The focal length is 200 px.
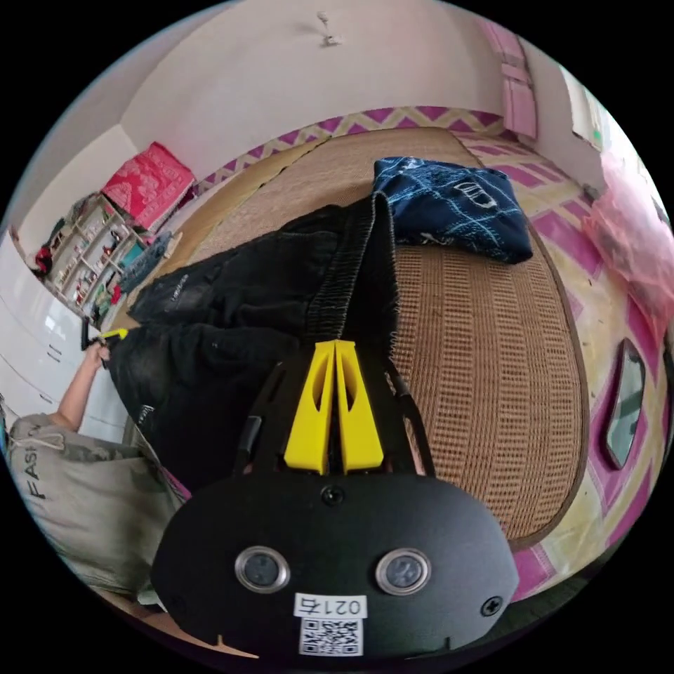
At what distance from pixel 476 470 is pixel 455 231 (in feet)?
1.232

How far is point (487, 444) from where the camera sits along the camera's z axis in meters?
0.193

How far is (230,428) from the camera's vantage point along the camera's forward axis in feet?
0.898

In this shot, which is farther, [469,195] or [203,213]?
[203,213]

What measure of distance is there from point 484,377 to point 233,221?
1.089 meters

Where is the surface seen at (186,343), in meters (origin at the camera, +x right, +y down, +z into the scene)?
(-0.318, -0.007, 0.345)

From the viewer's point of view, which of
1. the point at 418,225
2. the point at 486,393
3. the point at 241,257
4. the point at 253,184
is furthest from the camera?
the point at 253,184

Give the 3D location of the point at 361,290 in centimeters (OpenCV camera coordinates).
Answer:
(3.6, -8.8, 30.3)

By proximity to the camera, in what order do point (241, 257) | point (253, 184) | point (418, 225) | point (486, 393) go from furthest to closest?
point (253, 184) → point (241, 257) → point (418, 225) → point (486, 393)

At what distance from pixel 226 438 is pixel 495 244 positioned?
561 millimetres

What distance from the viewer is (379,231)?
1.037 feet

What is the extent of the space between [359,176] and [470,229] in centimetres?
62.4

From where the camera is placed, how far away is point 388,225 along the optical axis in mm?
311

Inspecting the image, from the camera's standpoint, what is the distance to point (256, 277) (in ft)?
1.393

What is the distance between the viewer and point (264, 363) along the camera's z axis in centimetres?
29.4

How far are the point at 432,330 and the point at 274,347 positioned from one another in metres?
0.248

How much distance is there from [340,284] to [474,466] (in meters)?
0.323

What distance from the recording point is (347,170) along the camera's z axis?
0.713 metres

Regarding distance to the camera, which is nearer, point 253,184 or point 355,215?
point 355,215

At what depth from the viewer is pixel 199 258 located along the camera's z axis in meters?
0.690

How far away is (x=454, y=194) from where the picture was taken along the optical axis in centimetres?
30.6

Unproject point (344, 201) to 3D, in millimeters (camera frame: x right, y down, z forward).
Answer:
(18, -474, 551)

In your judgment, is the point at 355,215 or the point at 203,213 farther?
the point at 203,213
